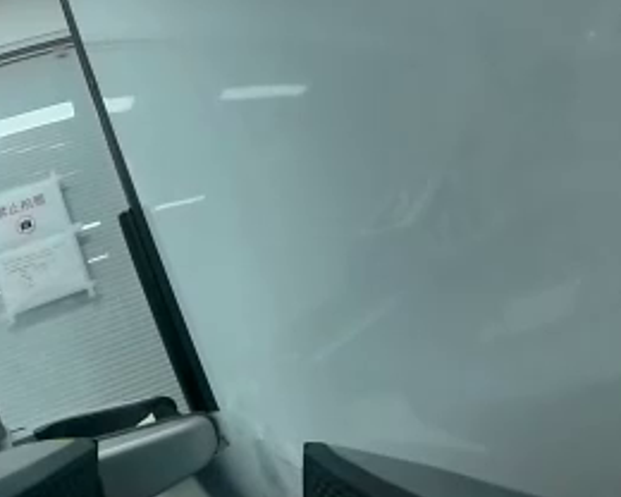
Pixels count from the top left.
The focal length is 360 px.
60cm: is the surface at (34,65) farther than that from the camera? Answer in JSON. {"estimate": true}
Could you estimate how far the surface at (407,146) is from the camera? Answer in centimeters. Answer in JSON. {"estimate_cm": 8.2}
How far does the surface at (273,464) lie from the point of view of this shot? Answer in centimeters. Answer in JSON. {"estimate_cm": 18.5}
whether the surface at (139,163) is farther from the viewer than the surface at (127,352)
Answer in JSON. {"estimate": false}
